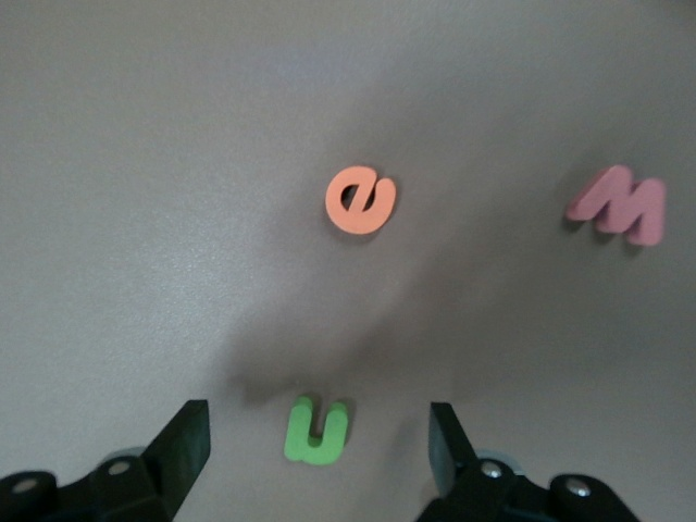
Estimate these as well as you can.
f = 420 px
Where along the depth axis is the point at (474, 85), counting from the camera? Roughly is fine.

About 16 centimetres.

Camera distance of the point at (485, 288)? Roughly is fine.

About 17 centimetres.

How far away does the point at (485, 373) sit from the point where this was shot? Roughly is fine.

About 17 centimetres.

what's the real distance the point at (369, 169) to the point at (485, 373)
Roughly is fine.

About 10 centimetres.

